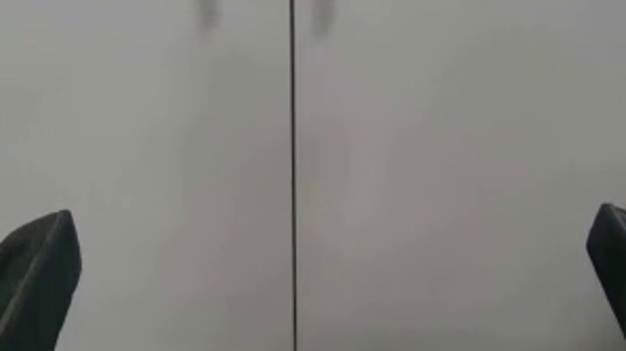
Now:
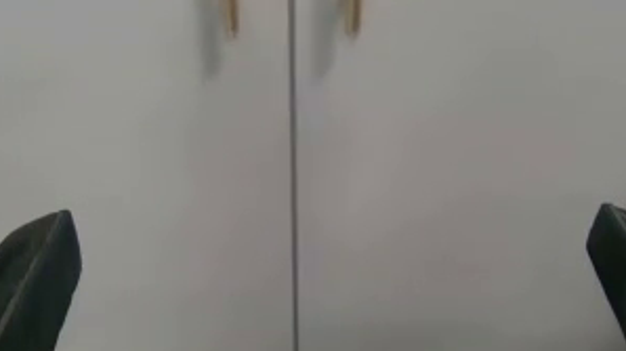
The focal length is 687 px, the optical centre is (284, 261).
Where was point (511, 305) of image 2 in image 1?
[517, 284]
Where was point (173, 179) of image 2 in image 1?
[167, 148]
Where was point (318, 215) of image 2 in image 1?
[318, 187]
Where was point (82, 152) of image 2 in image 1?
[73, 118]
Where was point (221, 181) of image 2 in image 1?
[217, 150]
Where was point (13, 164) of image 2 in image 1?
[0, 132]
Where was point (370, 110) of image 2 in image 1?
[373, 73]
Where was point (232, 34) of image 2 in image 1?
out of view
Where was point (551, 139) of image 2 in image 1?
[560, 105]
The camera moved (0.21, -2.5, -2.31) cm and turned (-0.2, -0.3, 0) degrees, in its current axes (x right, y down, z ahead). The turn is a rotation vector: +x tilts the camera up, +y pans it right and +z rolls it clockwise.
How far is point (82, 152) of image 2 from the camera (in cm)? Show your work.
Match in image 1: (73, 118)
Lens distortion: small
Corrected for the turn = (73, 118) rotated by (0.2, 0.3, 0) degrees = (77, 116)
Parallax in y = 116 - 152 = -36 px
Pixels from centre = 116 - 261 = -145 px
Depth = (focal length · move down - pixels from centre · move ahead) / parallax = (687 · (-2.5) - (-145) · (-2.31)) / (-36) = (-1717.5 - 334.95) / (-36) = -2052.45 / (-36) = 57.0 cm
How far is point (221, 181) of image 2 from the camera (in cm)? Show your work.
Match in image 1: (217, 150)
Lens distortion: small
Corrected for the turn = (217, 150) rotated by (0.2, 0.3, 0) degrees = (221, 148)
Parallax in y = 148 - 181 = -33 px
Pixels from centre = 148 - 261 = -113 px
Depth = (focal length · move down - pixels from centre · move ahead) / parallax = (687 · (-2.5) - (-113) · (-2.31)) / (-33) = (-1717.5 - 261.03) / (-33) = -1978.53 / (-33) = 60.0 cm
